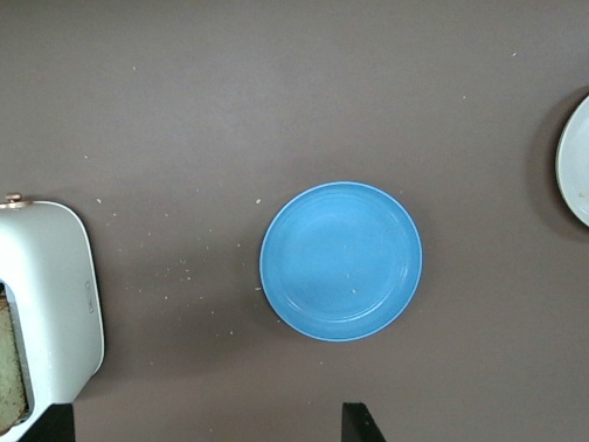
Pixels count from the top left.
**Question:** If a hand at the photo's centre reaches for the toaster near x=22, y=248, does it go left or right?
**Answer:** left

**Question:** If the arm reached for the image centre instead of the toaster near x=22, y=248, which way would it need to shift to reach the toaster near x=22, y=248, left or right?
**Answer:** left

